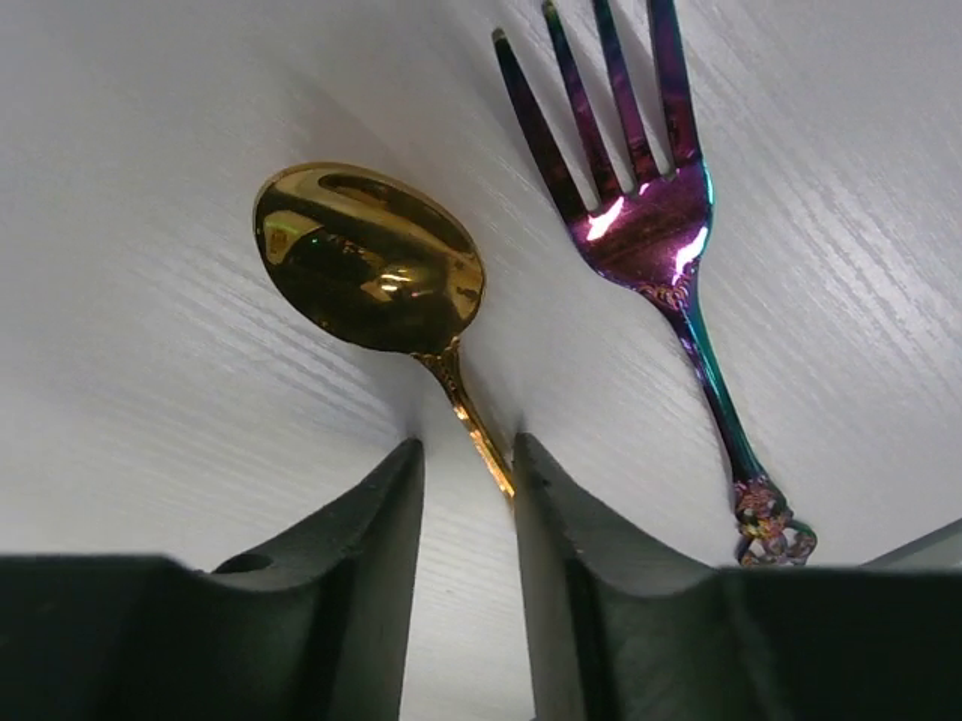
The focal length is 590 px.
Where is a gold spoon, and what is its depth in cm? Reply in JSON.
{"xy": [379, 266], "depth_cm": 10.5}
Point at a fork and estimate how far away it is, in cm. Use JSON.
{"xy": [642, 239], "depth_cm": 11.3}
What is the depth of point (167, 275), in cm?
11.4
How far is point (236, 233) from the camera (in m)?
0.110
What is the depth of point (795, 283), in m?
0.128
